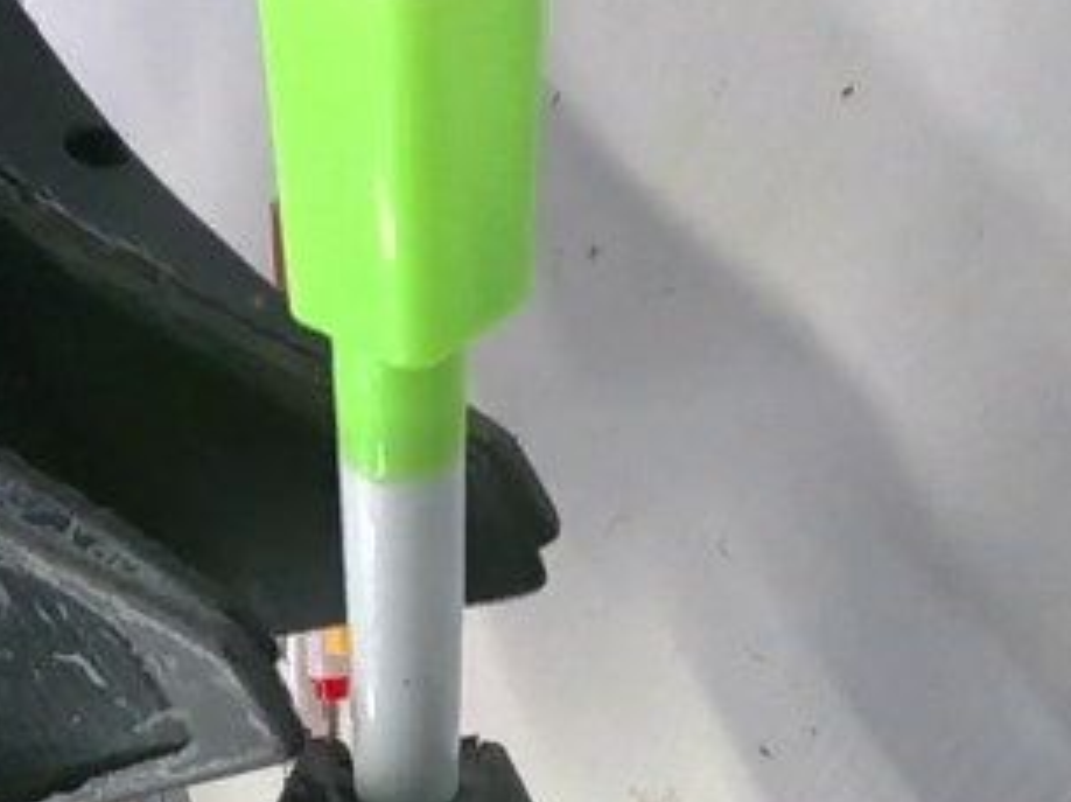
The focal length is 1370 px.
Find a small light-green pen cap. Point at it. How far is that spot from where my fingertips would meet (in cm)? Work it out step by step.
Where the fingertips would meet: pixel (415, 767), depth ≈ 14.9 cm
Small light-green pen cap: pixel (397, 1), depth ≈ 7.0 cm
Forward = object depth - fingertip depth = 7.0 - 14.9 = -7.9 cm
Right of the fingertips ≈ 0.0 cm
Down from the fingertips ≈ -4.9 cm
Total distance = √(forward² + right² + down²) = √((-7.9)² + 0.0² + (-4.9)²) = 9.3 cm
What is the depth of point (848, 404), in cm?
15.2
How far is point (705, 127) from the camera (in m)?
0.173
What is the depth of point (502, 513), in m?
0.135
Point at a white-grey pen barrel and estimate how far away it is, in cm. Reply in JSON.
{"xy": [404, 523], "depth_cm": 9.7}
